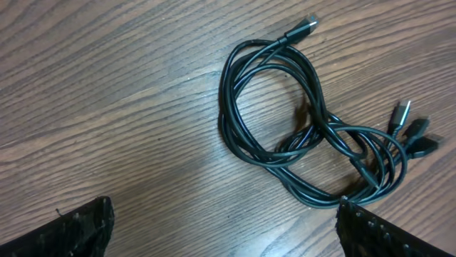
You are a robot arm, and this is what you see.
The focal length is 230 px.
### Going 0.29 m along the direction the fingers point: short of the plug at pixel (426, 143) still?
No

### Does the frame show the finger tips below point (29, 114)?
Yes.

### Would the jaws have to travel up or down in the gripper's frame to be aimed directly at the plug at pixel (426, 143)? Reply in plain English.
In the gripper's own frame, the vertical direction toward the plug at pixel (426, 143) is down.

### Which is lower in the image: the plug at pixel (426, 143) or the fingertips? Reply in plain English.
In the image, the fingertips appear lower than the plug at pixel (426, 143).

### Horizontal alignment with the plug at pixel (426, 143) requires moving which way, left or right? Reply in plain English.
To reach the plug at pixel (426, 143), the hand has to go right.

